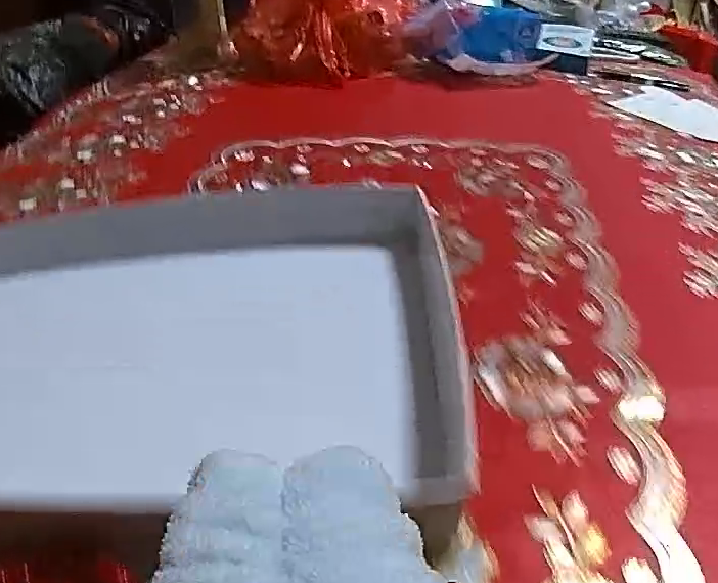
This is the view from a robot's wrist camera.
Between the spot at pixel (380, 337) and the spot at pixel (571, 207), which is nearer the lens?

the spot at pixel (380, 337)

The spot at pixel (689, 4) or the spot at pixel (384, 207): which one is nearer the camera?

the spot at pixel (384, 207)

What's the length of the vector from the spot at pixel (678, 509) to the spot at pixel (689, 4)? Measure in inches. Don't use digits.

one hundred twelve inches

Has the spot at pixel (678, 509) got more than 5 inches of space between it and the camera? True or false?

true

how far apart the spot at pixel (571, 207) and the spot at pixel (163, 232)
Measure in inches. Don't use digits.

ten inches

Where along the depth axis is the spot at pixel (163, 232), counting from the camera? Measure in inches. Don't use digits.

fourteen inches

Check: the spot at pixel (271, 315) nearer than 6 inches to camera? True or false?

false

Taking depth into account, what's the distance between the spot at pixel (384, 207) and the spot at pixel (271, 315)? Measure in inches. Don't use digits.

four inches

